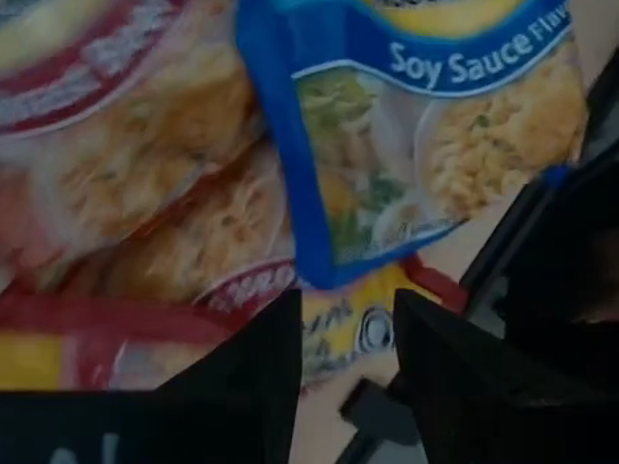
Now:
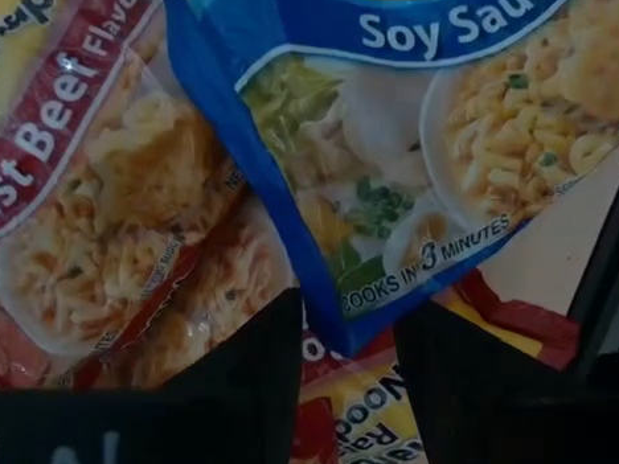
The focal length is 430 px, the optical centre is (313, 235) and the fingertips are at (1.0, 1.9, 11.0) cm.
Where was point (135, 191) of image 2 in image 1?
[179, 119]
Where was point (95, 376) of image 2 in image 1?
[84, 265]
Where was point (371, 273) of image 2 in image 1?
[362, 236]
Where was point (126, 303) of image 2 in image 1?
[144, 211]
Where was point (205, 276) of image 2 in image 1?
[206, 201]
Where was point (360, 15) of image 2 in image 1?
[392, 42]
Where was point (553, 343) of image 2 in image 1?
[449, 300]
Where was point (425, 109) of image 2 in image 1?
[420, 126]
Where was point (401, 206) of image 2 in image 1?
[394, 195]
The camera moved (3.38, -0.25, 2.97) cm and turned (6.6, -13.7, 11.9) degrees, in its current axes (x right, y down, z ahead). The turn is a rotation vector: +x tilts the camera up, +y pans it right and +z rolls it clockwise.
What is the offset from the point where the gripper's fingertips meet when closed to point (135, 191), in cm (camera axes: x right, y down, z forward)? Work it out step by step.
Same point in image 1: (179, 119)
Lens distortion: small
Without the rotation = (179, 119) rotated by (-6.6, 13.7, -11.9) degrees = (272, 192)
Shift in x = 272 − 135 = 137 px
Pixels from centre = 272 − 313 = -41 px
Depth = (focal length × move right − pixels from centre × move ahead) / shift = (430 × 3.38 − (-41) × 2.97) / 137 = (1453.4 − (-121.77)) / 137 = 1575.17 / 137 = 11.5 cm
Right of the camera = (x − centre x) × depth / focal length = (135 − 313) × 11.5 / 430 = -4.8 cm
Down from the camera = (y − centre y) × depth / focal length = (191 − 235) × 11.5 / 430 = -1.2 cm
From the fingertips = (right, down, depth) − fingertips = (-4.8, -1.2, 11.5) − (1.0, 1.9, 11.0) = (-5.8, -3.1, 0.5) cm
Between the fingers? no
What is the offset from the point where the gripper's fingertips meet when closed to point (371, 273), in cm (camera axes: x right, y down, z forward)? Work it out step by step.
Same point in image 1: (362, 236)
Lens distortion: small
Without the rotation = (362, 236) rotated by (-6.6, 13.7, -11.9) degrees = (476, 265)
Shift in x = 476 − 371 = 105 px
Pixels from centre = 476 − 313 = 163 px
Depth = (focal length × move right − pixels from centre × move ahead) / shift = (430 × 3.38 − 163 × 2.97) / 105 = (1453.4 − 484.11) / 105 = 969.29 / 105 = 9.2 cm
Right of the camera = (x − centre x) × depth / focal length = (371 − 313) × 9.2 / 430 = 1.2 cm
Down from the camera = (y − centre y) × depth / focal length = (273 − 235) × 9.2 / 430 = 0.8 cm
From the fingertips = (right, down, depth) − fingertips = (1.2, 0.8, 9.2) − (1.0, 1.9, 11.0) = (0.2, -1.1, -1.8) cm
Between the fingers? maybe
